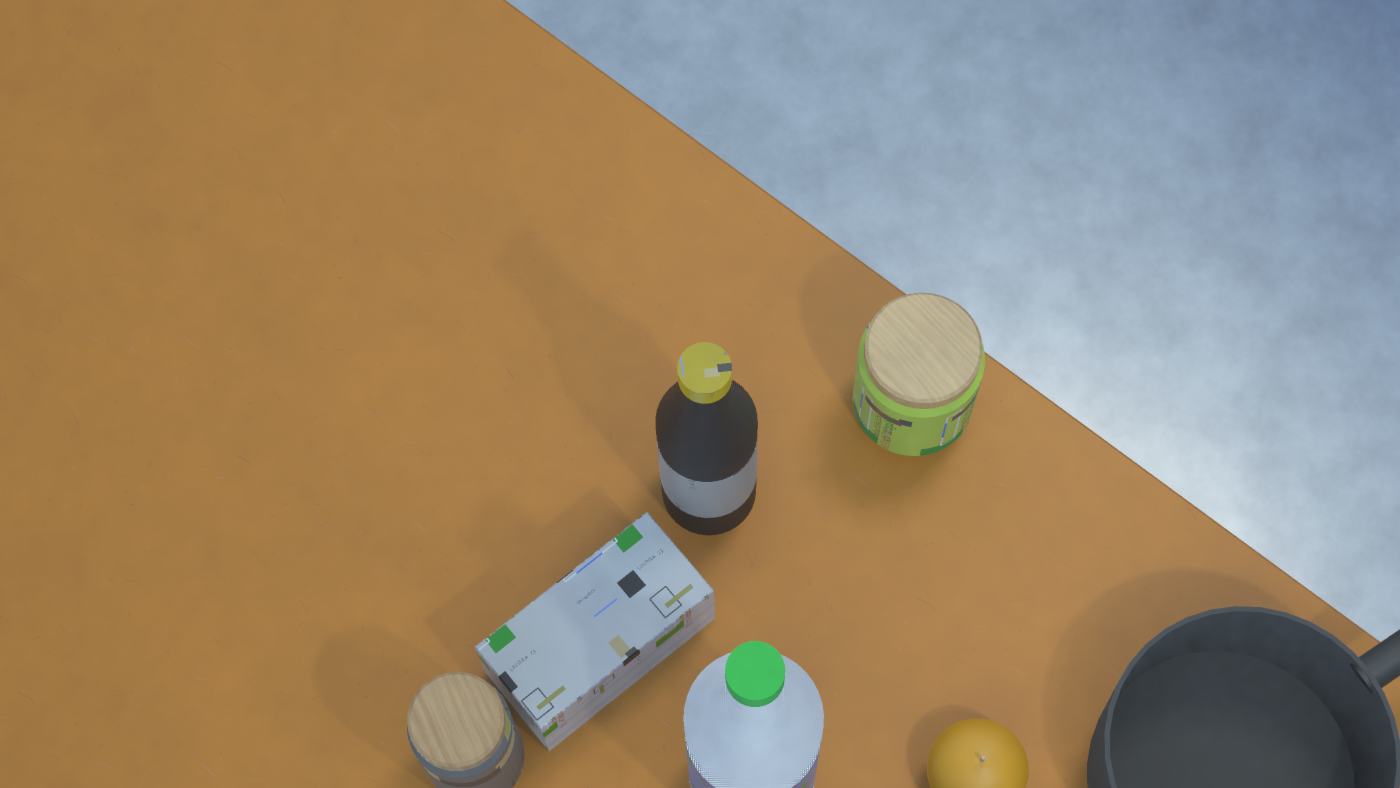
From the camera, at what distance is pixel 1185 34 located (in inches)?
104.14

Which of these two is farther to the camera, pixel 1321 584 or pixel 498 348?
pixel 1321 584

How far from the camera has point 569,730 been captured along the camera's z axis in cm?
151.7

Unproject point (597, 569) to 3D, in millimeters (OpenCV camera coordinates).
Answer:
(-62, 105, 1490)

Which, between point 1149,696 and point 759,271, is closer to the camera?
point 1149,696

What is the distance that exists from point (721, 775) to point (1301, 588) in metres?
0.436

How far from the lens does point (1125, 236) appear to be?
2570mm

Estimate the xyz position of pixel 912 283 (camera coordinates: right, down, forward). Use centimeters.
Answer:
(21.9, -11.4, 255.6)

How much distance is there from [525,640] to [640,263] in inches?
11.28

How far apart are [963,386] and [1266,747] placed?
29.1 centimetres

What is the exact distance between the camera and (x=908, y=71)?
8.647ft

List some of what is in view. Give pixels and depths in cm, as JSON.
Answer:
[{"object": "jar", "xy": [918, 374], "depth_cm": 149.3}, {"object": "bottle", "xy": [753, 722], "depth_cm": 127.8}]

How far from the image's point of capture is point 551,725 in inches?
57.92

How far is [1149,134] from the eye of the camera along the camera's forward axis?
2608mm

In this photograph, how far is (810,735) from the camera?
132.6 cm

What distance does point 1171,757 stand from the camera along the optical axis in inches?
59.64

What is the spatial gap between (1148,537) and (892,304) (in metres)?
0.227
